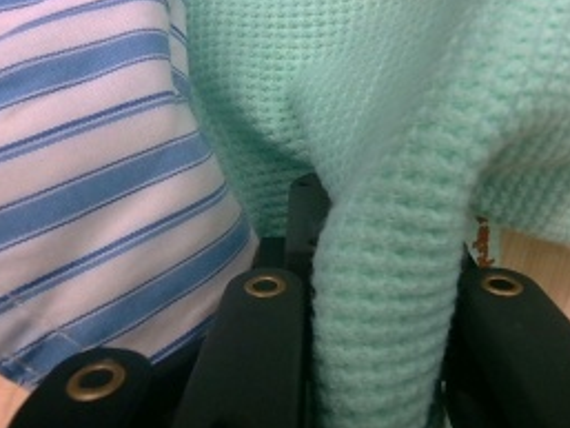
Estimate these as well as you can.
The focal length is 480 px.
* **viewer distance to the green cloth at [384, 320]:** 0.07 m.
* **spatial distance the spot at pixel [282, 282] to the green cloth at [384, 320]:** 0.02 m.
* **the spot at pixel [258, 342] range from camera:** 0.06 m.
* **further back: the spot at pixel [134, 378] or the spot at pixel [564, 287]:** The spot at pixel [564, 287].
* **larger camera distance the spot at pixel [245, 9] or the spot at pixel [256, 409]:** The spot at pixel [245, 9].
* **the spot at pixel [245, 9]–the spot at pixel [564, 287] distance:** 0.13 m.
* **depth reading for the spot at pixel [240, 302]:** 0.07 m.
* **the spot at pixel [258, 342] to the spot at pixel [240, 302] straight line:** 0.01 m.
